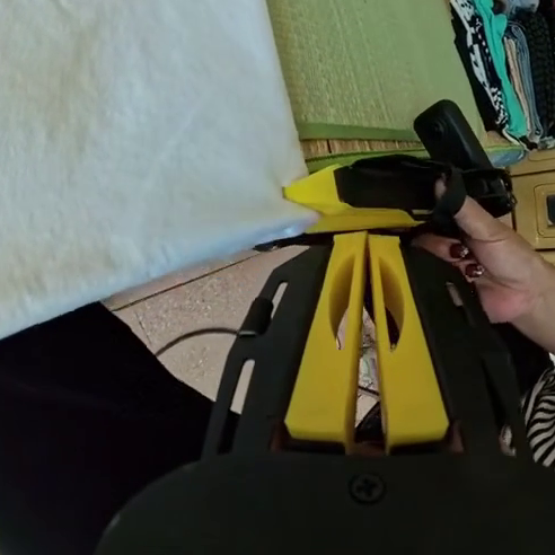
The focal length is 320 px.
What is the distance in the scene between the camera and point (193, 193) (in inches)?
7.10

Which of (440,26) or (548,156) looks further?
(548,156)

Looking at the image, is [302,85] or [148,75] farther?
[302,85]

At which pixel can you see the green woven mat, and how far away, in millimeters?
[353,2], 293 millimeters

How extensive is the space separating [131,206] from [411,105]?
366mm

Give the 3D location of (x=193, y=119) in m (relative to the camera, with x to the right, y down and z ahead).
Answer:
(-0.058, -0.097, 0.186)

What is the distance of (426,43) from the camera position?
0.425 meters

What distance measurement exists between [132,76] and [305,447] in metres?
0.214

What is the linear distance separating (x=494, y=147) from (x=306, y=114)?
663 millimetres

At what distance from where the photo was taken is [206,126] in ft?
0.618

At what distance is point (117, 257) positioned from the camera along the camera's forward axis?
16.0cm

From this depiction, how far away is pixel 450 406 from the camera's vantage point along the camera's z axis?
60mm

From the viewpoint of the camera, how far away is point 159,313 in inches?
34.13

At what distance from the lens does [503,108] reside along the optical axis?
0.553 meters

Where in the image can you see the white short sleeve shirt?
(70, 70)

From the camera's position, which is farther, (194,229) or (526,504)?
(194,229)

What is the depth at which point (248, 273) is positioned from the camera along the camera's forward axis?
39.42 inches

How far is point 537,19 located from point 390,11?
3.128 ft

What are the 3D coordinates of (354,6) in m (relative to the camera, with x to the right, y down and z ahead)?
(0.072, -0.333, 0.294)
